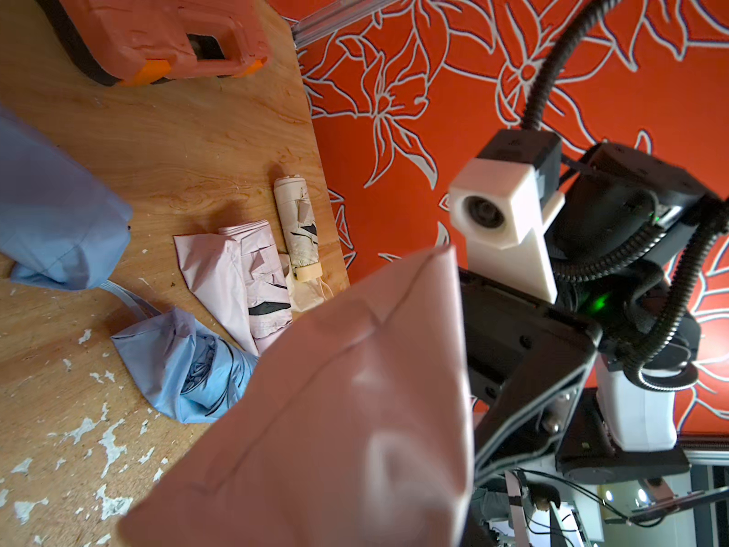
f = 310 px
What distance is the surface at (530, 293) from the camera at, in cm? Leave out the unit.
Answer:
17.6
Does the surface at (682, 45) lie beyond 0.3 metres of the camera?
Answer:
yes
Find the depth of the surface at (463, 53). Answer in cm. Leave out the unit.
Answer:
64.1
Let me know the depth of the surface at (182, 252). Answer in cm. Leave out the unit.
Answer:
31.3
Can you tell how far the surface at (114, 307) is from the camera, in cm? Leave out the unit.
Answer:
24.9
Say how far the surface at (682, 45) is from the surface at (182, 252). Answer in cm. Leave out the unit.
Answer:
86.0
